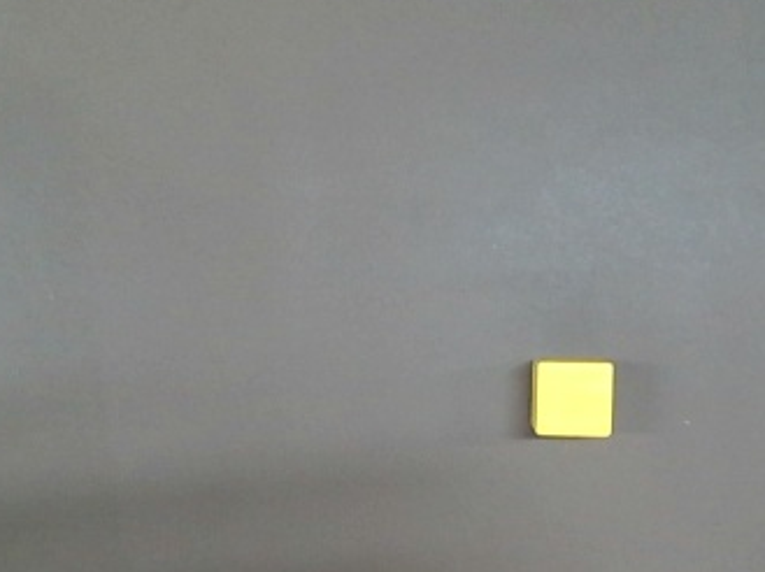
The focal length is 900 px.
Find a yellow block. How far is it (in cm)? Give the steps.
Location: (570, 389)
Opposite edges: (533, 398), (612, 398)
Apparent size = 612 − 533 = 79 px
Physical size ≈ 5.4 cm
Distance = focal length × physical size / apparent size = 900 × 5.4 / 79 = 61.5 cm
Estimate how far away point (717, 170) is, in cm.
62.7
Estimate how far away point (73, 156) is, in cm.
63.2
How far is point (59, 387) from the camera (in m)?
0.650
